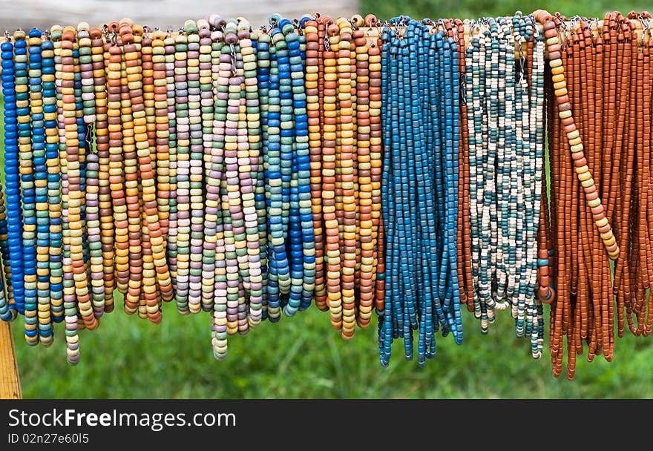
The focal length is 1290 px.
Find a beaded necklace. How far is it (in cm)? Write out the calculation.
Position in the image: (570, 265)
Edge pixels: (573, 375), (576, 19)
Size in the image = √((576 - 573)² + (375 - 19)²) = 356 px
Physical size ≈ 31.0 cm
Distance = focal length · physical size / size in the image = 1290 · 31.0 / 356 = 112.3 cm
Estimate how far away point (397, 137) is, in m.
1.09
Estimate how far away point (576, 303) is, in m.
1.16
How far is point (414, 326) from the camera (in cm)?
115.5
